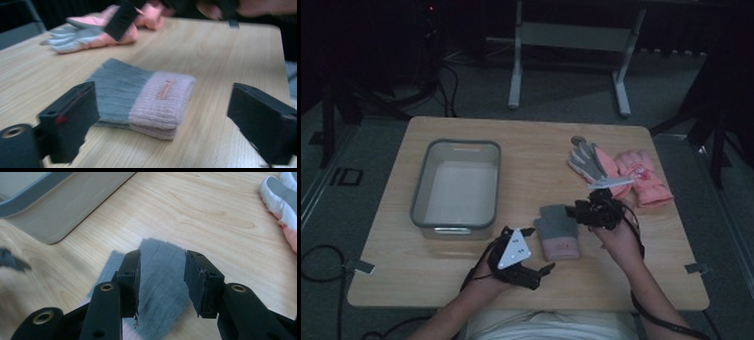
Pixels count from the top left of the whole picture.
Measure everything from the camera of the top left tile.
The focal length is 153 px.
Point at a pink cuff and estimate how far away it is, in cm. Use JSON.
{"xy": [161, 101], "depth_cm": 15.9}
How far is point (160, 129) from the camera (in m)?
0.153
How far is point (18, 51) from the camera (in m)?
0.379
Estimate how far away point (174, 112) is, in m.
0.147
